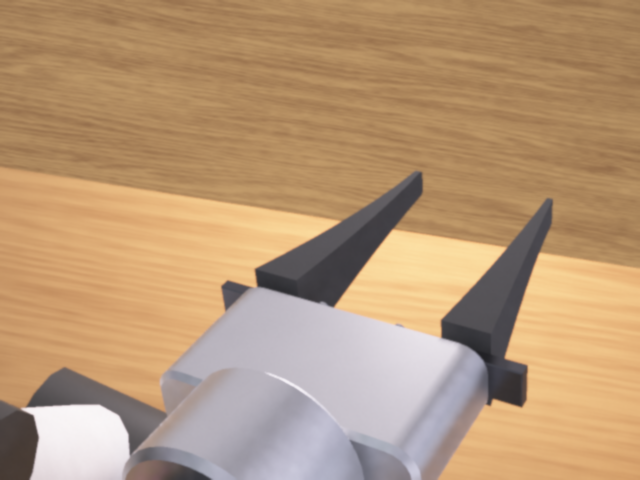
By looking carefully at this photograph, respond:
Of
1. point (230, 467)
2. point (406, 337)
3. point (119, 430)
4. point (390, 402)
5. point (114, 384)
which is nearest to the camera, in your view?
point (230, 467)

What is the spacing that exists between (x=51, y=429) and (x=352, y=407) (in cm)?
17.9

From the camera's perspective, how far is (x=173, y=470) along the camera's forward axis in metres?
0.340

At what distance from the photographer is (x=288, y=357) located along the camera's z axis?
0.400 m

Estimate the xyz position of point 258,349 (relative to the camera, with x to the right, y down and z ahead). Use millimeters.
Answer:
(-23, 41, 406)

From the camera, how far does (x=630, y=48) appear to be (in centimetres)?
178.0

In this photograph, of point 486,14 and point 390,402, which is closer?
point 390,402

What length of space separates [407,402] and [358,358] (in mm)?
30

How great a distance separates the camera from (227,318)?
42.4 cm

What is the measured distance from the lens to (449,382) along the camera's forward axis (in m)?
0.383

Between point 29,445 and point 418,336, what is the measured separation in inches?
5.73

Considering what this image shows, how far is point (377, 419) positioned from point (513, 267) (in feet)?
0.359

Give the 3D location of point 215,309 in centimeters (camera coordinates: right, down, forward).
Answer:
(-7.9, 5.3, 81.8)

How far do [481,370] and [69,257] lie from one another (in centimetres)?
51.1

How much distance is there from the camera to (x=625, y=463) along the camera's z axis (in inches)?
30.11

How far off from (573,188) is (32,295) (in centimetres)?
104.7

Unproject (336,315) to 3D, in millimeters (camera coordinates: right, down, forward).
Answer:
(6, 29, 419)

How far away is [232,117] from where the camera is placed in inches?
67.88

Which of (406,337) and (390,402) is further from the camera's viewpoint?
(406,337)

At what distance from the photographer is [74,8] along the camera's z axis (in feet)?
5.973

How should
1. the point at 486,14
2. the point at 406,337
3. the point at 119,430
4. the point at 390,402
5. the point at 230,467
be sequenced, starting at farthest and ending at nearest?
1. the point at 486,14
2. the point at 119,430
3. the point at 406,337
4. the point at 390,402
5. the point at 230,467

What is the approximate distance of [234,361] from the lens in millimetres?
401

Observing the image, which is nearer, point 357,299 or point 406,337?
point 406,337
